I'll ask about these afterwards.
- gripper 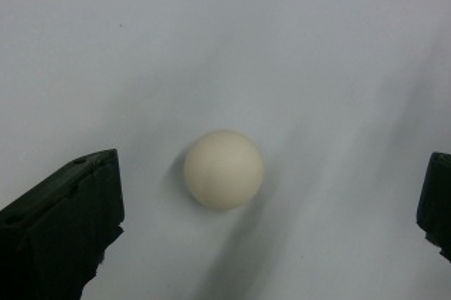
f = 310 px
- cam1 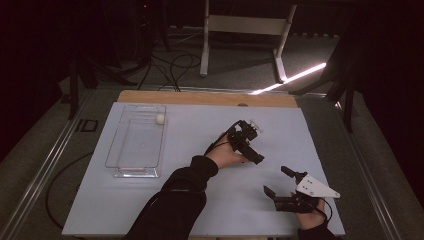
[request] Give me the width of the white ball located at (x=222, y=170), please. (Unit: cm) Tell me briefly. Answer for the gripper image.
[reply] Best guess: 3.9 cm.
